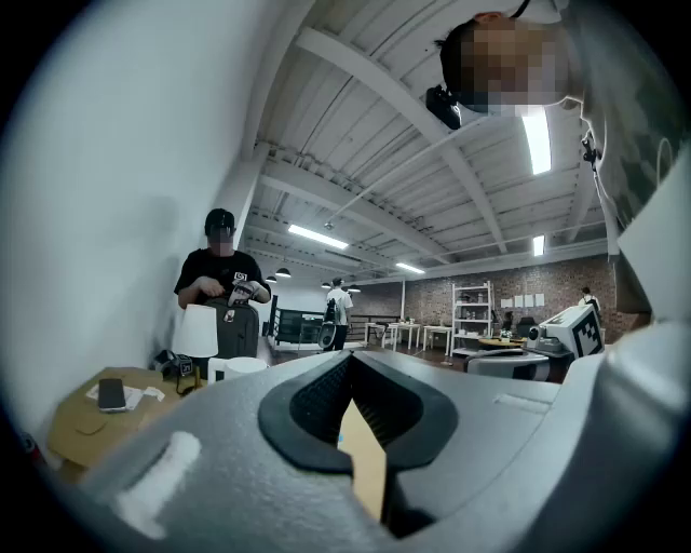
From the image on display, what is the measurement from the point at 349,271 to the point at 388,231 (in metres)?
3.076

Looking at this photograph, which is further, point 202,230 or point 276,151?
point 276,151

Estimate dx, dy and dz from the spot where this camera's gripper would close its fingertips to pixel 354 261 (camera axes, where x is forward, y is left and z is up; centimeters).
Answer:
(551.6, -24.0, 47.3)

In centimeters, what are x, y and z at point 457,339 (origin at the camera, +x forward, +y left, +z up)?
(414.4, -327.4, -196.8)

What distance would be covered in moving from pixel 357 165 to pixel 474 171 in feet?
5.199

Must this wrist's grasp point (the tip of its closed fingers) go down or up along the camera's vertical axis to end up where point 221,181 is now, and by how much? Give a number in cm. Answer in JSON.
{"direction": "up", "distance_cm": 86.7}

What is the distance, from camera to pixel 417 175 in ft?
6.526

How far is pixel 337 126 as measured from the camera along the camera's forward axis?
1.414 m

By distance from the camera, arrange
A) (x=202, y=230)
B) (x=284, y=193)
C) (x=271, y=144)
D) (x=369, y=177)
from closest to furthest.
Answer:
(x=202, y=230) → (x=271, y=144) → (x=369, y=177) → (x=284, y=193)

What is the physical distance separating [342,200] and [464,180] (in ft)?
5.551

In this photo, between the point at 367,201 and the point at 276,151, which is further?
the point at 367,201

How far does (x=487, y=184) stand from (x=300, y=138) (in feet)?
8.578

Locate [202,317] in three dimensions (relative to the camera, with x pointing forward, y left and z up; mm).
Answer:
(460, 518, -154)

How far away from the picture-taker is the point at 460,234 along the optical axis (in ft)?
10.961

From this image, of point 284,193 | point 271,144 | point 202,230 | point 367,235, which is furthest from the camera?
point 367,235

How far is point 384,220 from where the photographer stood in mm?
2895

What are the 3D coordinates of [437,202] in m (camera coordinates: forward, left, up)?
(2.465, -1.550, 1.230)

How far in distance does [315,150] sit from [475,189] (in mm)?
2101

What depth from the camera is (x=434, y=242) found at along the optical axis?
12.793 ft

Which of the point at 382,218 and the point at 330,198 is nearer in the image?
the point at 330,198

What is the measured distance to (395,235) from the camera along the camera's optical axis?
315.8cm

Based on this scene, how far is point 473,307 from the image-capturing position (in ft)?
12.606

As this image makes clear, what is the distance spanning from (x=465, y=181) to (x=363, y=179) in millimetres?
1387

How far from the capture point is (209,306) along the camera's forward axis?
63.2 centimetres

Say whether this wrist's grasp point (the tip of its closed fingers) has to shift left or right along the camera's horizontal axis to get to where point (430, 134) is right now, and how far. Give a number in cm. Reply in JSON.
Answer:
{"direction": "right", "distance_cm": 73.4}

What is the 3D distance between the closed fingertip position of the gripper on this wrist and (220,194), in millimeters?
1810

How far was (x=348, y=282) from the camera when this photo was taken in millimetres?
6222
